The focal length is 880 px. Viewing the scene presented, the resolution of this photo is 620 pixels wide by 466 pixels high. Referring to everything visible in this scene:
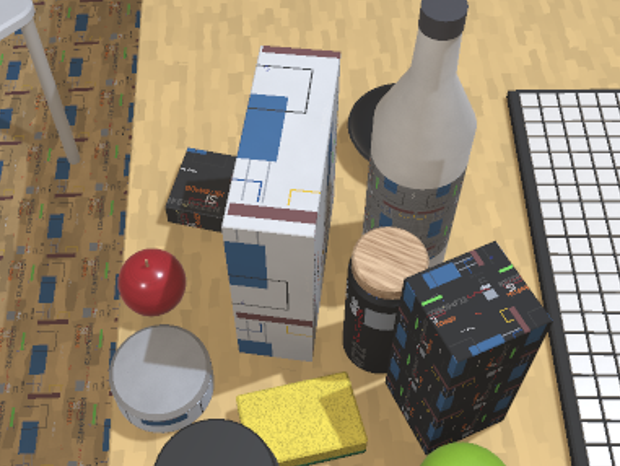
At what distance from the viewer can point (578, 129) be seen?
882mm

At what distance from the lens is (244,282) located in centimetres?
66.2

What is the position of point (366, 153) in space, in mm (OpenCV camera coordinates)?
(55, -77, 869)

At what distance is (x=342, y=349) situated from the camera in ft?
2.531

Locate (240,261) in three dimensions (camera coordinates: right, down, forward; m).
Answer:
(-0.051, 0.021, 0.636)

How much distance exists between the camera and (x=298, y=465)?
711 millimetres

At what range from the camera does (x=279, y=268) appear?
2.090ft

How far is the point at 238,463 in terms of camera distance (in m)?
0.569

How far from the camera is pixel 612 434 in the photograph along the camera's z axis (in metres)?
0.717

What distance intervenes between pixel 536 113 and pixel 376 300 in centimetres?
34.0

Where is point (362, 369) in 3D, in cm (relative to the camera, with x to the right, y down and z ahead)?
(4.3, 11.4, 75.4)

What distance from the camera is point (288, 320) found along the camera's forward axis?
2.309ft

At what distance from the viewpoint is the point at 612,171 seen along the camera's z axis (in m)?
0.854
